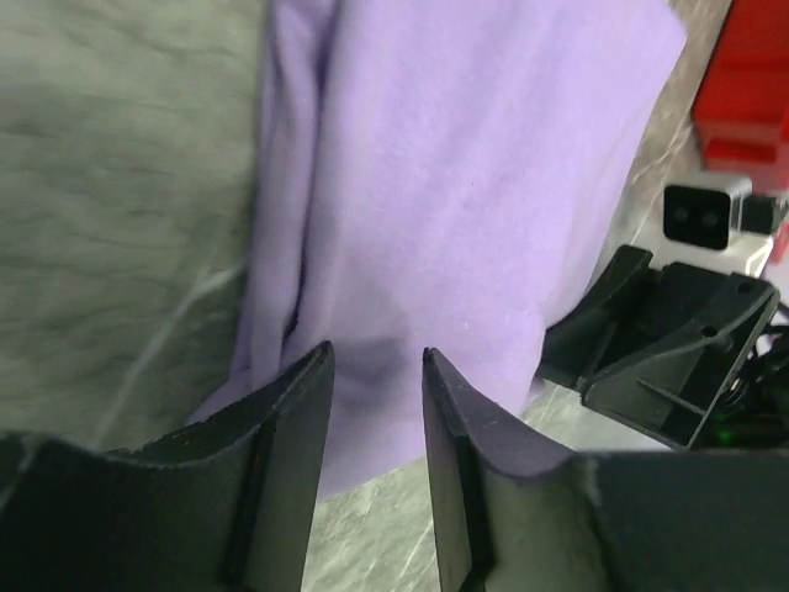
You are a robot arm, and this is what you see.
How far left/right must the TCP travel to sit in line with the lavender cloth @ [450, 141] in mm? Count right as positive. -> 23
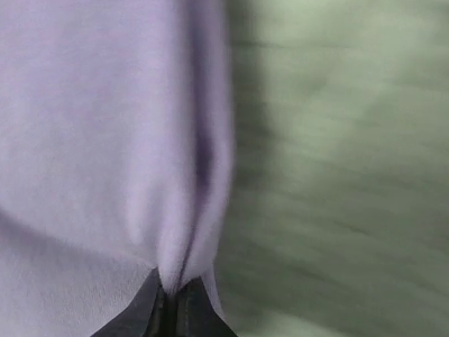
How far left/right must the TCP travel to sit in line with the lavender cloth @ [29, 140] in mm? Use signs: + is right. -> -50
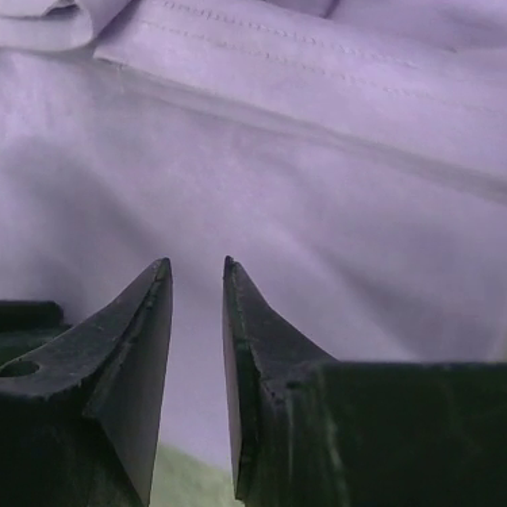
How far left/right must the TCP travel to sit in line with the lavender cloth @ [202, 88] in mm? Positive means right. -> 1
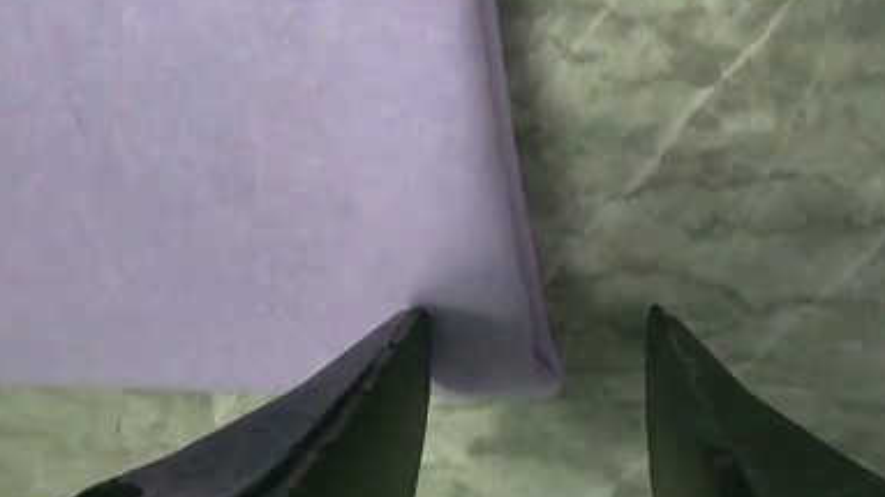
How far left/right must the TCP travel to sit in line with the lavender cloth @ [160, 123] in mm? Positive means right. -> -63
